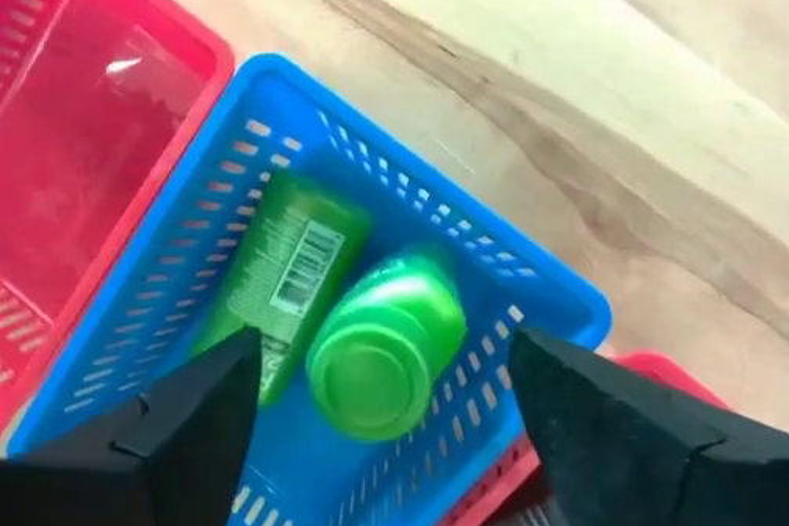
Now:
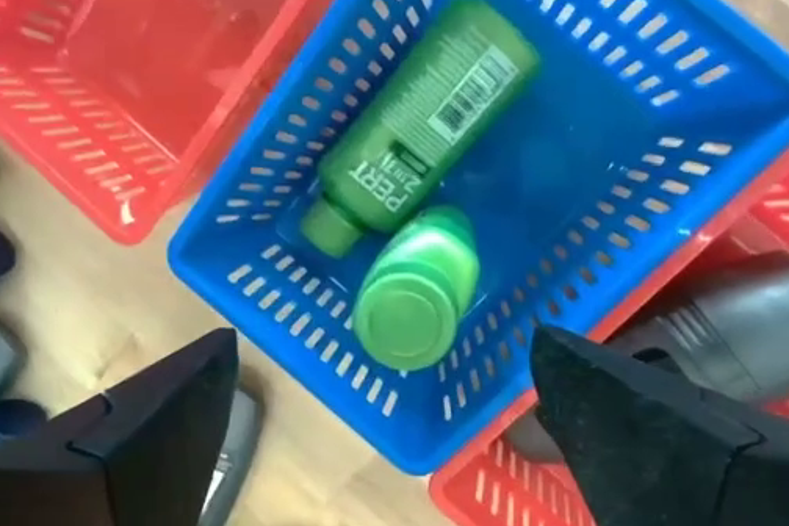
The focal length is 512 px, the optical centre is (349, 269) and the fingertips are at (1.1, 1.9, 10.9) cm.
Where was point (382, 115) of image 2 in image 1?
[228, 303]
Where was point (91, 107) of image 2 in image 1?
out of view
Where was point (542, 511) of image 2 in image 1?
out of view
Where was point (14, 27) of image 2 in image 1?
out of view
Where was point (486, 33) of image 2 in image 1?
[303, 212]
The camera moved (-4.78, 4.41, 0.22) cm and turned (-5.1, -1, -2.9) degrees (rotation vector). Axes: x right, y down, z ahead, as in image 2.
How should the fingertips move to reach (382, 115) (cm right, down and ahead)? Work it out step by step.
In image 1: (228, 303)
Lens distortion: small
Corrected for the turn = (228, 303) rotated by (5.1, 1, 2.9) degrees = (237, 251)
Shift in x = 237 − 382 = -145 px
Pixels from centre = 237 − 349 = -112 px
Depth = (focal length × move right − pixels from centre × move ahead) ÷ shift = (512 × (-4.78) − (-112) × 0.22) ÷ (-145) = (-2447.36 − (-24.64)) ÷ (-145) = -2422.72 ÷ (-145) = 16.7 cm
Right of the camera = (x − centre x) × depth ÷ focal length = (382 − 349) × 16.7 ÷ 512 = 1.1 cm
Down from the camera = (y − centre y) × depth ÷ focal length = (115 − 269) × 16.7 ÷ 512 = -5.0 cm
Offset = (right, down, depth) − fingertips = (1.1, -5.0, 16.7) − (1.1, 1.9, 10.9) = (0.0, -6.9, 5.8) cm
If I closed now, would that point be between the fingertips? no
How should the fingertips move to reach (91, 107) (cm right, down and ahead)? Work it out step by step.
In image 1: out of view, so can't triangulate
Estimated depth ≈ 21.0 cm
Right of the camera = (x − centre x) × depth ÷ focal length = (91 − 349) × 21.0 ÷ 512 = -10.6 cm
Down from the camera = (y − centre y) × depth ÷ focal length = (107 − 269) × 21.0 ÷ 512 = -6.6 cm
Offset = (right, down, depth) − fingertips = (-10.6, -6.6, 21.0) − (1.1, 1.9, 10.9) = (-11.7, -8.5, 10.1) cm
If I closed now, would that point be between the fingertips? no
